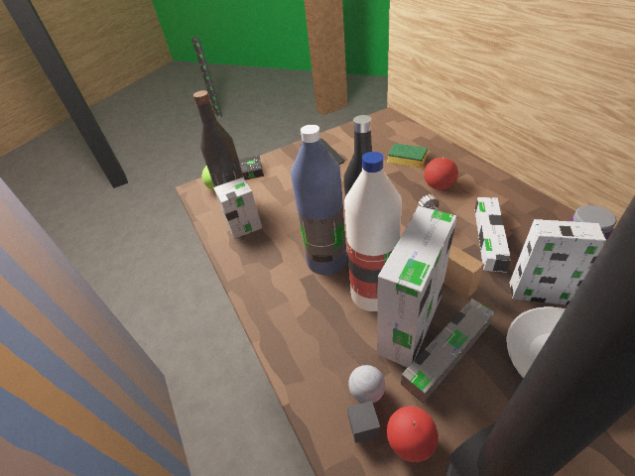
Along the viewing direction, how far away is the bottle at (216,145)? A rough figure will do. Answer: The bottle at (216,145) sits 84 centimeters from the camera.
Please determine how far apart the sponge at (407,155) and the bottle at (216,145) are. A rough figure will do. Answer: Going straight from the sponge at (407,155) to the bottle at (216,145) covers 51 centimeters.
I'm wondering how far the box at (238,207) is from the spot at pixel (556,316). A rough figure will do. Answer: The segment joining the spot at pixel (556,316) and the box at (238,207) has a length of 65 centimeters.
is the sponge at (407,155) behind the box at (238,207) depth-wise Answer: yes
